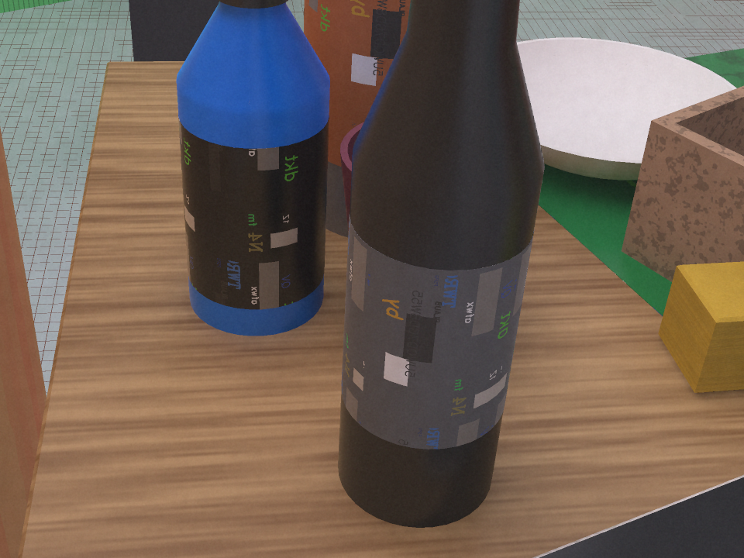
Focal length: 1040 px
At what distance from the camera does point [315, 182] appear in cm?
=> 43.8 cm
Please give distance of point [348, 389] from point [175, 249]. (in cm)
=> 18.5 cm
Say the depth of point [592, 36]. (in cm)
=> 312.6 cm
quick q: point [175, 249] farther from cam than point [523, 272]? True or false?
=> true
